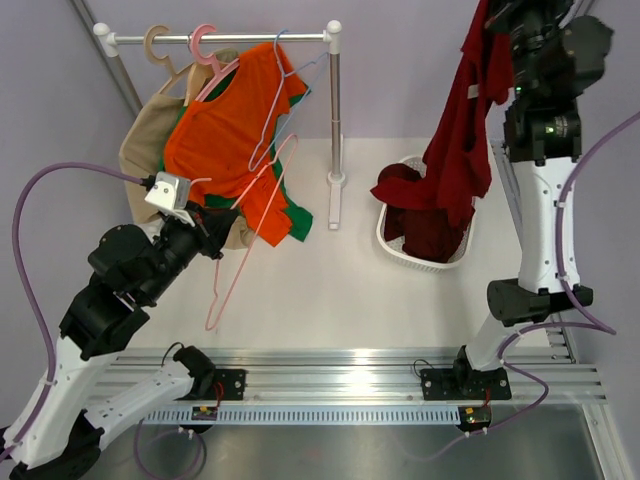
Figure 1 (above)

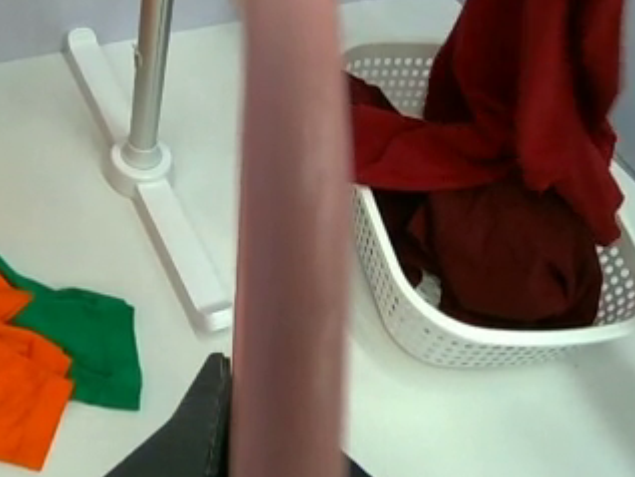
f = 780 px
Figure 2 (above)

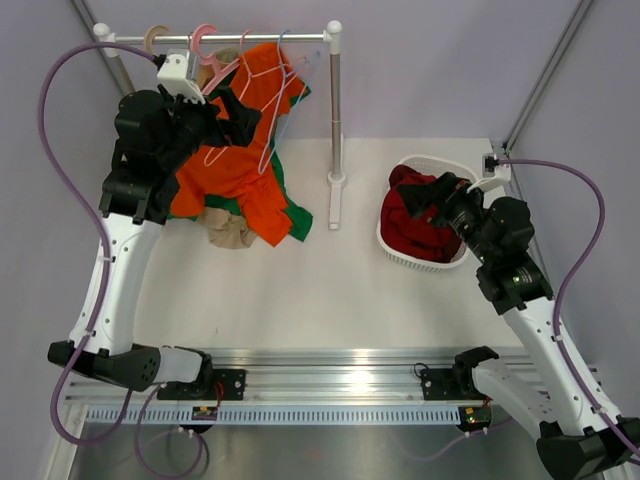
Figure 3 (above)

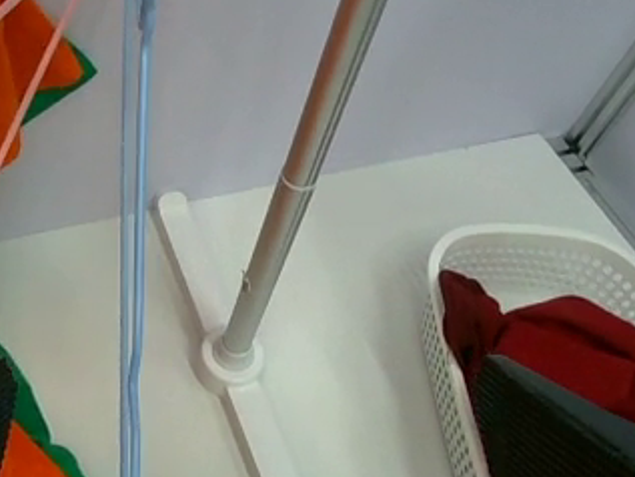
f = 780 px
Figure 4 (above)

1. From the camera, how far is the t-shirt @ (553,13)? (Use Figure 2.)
Approx. 51.7 centimeters.
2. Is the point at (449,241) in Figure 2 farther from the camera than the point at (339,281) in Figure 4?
No.
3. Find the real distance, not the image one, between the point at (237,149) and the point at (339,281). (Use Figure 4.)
Approx. 16.3 centimeters.
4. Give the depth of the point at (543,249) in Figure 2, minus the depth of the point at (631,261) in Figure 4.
-14.8 centimeters.
